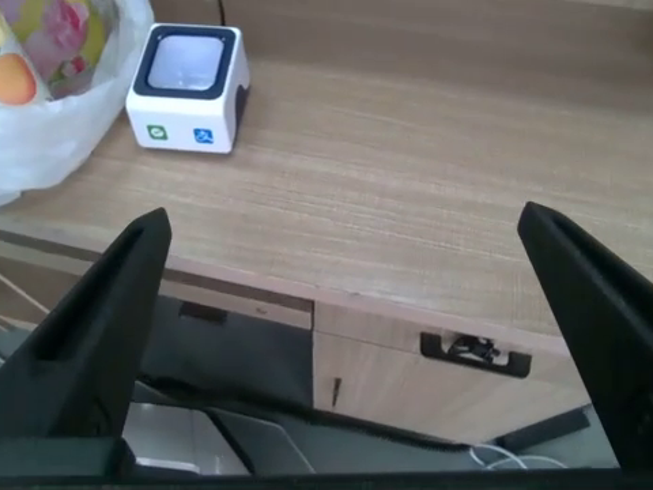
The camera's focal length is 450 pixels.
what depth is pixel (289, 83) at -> about 50.3 cm
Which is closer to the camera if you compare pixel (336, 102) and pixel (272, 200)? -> pixel (272, 200)
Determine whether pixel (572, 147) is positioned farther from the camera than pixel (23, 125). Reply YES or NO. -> YES
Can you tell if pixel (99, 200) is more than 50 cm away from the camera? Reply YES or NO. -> NO
